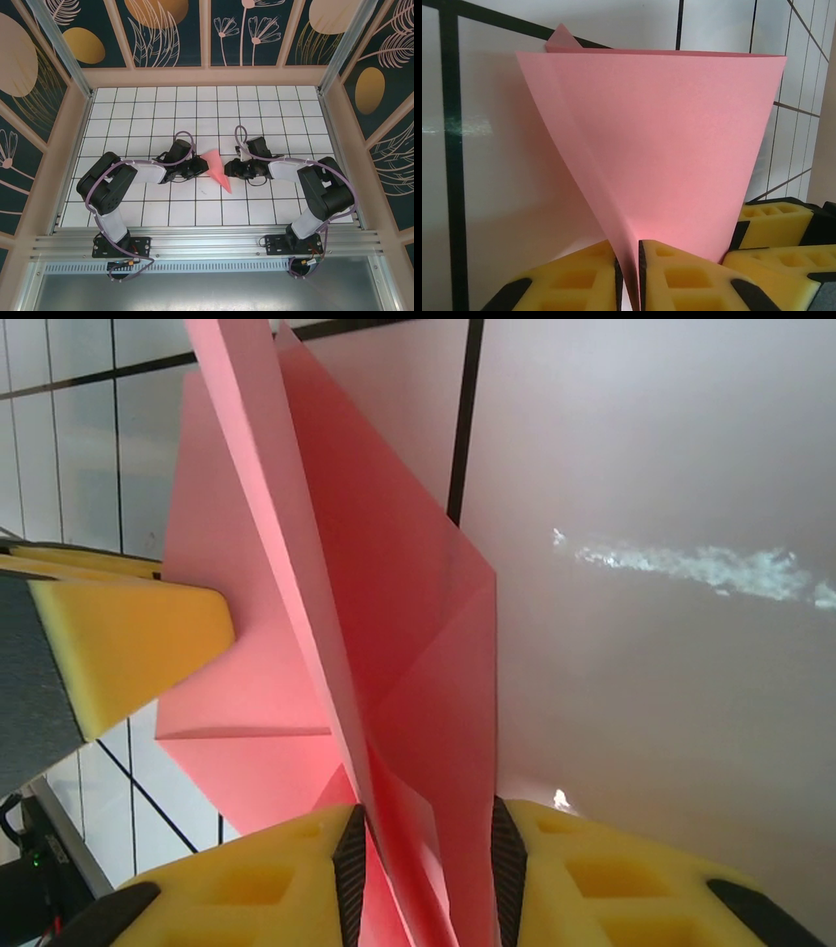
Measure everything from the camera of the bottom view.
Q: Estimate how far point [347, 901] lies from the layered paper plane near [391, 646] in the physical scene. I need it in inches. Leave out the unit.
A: 2.2
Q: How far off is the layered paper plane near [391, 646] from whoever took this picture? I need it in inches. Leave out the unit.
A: 4.6
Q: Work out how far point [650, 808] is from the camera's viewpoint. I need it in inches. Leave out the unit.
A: 3.5
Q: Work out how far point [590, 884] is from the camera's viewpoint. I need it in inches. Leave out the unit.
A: 2.8
